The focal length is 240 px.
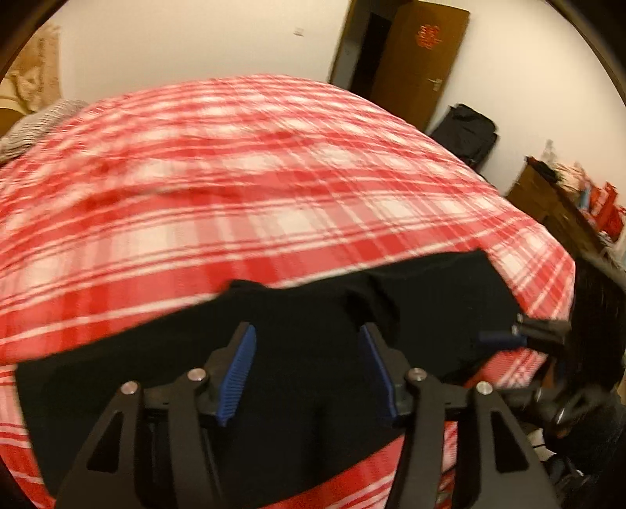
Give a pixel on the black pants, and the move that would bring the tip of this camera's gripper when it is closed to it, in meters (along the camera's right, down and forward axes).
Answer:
[166, 349], offset (-0.099, 0.024, 0.012)

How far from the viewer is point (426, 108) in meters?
1.90

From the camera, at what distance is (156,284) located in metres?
0.19

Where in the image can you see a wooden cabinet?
(555, 207)

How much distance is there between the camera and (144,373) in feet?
0.42

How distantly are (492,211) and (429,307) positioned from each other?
415mm

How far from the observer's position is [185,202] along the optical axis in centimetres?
26.0

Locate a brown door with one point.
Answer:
(423, 63)

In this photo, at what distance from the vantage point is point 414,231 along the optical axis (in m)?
0.31

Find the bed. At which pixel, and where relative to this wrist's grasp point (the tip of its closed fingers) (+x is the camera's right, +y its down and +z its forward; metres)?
(234, 188), offset (-0.095, -0.141, 0.169)

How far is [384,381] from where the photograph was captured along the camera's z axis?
0.08 m

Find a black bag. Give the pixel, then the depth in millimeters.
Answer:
(467, 130), 1582 millimeters

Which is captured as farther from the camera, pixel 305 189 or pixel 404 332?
pixel 305 189

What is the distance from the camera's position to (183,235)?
0.23 metres

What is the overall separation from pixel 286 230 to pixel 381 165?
29.6 cm

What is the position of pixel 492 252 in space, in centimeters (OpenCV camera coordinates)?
(32.0, -2.6, 31.8)

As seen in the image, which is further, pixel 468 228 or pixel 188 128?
pixel 188 128

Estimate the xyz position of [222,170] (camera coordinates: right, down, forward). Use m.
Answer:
(-0.126, -0.146, 0.324)

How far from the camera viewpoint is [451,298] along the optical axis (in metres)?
0.24

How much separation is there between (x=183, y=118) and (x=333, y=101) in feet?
2.03

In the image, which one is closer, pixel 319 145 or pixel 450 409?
pixel 450 409

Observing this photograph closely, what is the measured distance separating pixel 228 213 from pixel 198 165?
0.444 ft
